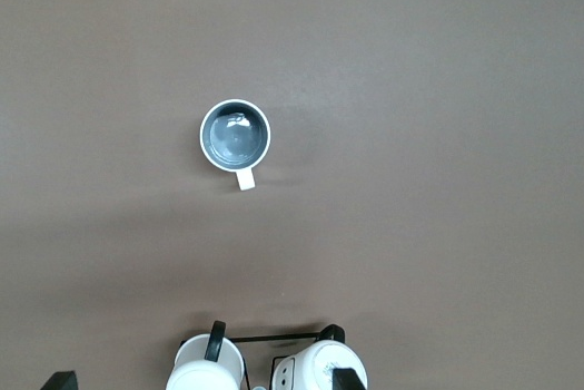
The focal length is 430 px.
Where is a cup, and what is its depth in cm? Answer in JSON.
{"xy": [207, 373], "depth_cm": 49.6}
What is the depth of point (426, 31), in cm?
56.2
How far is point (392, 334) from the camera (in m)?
0.639
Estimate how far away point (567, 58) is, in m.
0.563
